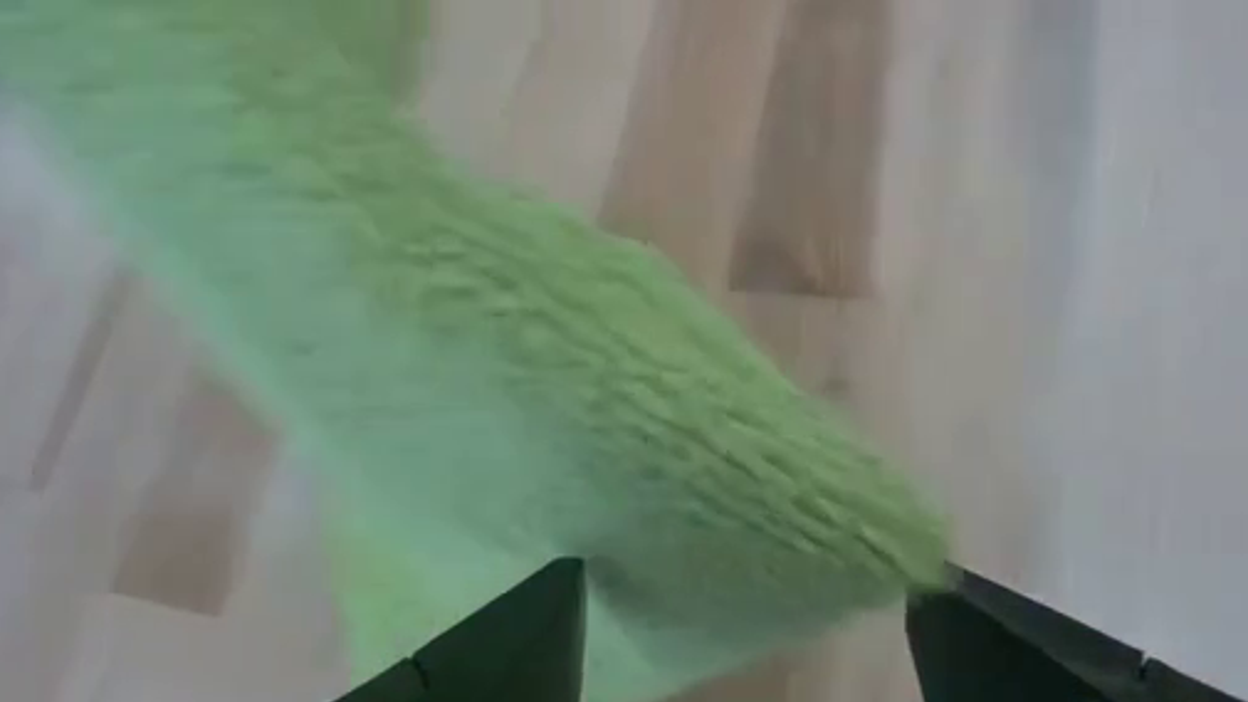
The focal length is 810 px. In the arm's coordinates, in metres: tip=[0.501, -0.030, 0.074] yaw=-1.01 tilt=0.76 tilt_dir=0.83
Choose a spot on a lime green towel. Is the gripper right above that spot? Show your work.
Lime green towel: at (532, 409)
Going straight down, the gripper lands at: (748, 588)
Gap right in the image ≈ -0.027 m
Gap up in the image ≈ 0.023 m
Image right, in the arm's axes = (cos(yaw), sin(yaw)) = (cos(-1.01), sin(-1.01)) = (0.532, -0.847)
Image up, in the arm's axes = (-sin(yaw), cos(yaw)) = (0.847, 0.532)
Move = gap right × image right + gap up × image up = -0.027 × (0.532, -0.847) + 0.023 × (0.847, 0.532) = (0.005, 0.035) m
Goal = tip + move = (0.501, -0.030) + (0.005, 0.035) = (0.506, 0.005) m
Distance to move = √(0.005² + 0.035²) = 0.035 m
Lined up (within 0.02 m)? 0.035 ≥ 0.02, so no
